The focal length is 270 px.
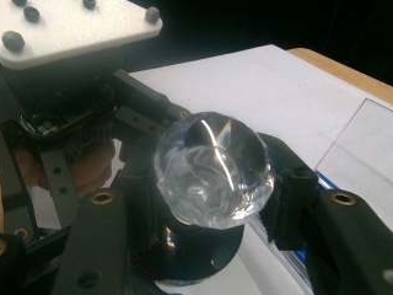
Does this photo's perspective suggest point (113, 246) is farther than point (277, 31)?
No

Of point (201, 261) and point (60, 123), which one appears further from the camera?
point (60, 123)

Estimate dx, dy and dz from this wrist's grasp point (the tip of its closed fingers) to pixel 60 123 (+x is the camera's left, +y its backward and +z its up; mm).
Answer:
(69, -12, 18)

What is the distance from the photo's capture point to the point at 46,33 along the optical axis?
0.083 meters

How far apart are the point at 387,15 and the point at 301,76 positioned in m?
1.076

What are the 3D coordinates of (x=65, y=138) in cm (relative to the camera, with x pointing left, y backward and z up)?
(6.6, -13.1, 0.5)

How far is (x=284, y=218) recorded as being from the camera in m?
0.080

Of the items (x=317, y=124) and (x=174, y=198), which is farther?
(x=317, y=124)

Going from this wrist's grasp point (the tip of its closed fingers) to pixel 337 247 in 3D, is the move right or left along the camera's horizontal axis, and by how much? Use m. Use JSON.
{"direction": "right", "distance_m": 0.027}

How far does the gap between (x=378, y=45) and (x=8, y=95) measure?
1.567 m

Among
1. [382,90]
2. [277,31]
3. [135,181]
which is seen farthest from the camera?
[277,31]

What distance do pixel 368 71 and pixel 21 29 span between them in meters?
1.628

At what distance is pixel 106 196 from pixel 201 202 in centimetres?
2.7

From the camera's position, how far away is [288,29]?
1309mm

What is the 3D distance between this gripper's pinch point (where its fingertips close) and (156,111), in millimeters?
57

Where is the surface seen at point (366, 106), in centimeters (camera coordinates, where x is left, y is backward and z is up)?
(-25.1, -40.4, 6.1)

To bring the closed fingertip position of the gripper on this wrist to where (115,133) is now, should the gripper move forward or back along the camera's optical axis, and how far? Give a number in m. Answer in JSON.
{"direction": "forward", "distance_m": 0.041}

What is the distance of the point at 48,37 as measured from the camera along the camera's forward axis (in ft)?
0.274

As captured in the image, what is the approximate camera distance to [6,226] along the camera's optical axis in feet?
0.340

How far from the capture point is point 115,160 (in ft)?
0.986

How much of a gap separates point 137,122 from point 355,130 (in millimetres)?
321

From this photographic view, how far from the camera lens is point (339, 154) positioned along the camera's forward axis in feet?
1.057

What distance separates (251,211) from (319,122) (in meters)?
0.335

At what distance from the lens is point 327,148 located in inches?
13.05

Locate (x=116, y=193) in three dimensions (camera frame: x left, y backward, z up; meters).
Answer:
(0.022, -0.072, -0.013)

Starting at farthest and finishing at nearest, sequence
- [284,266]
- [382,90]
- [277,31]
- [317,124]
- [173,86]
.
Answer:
1. [277,31]
2. [382,90]
3. [173,86]
4. [317,124]
5. [284,266]

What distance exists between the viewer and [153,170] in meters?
0.083
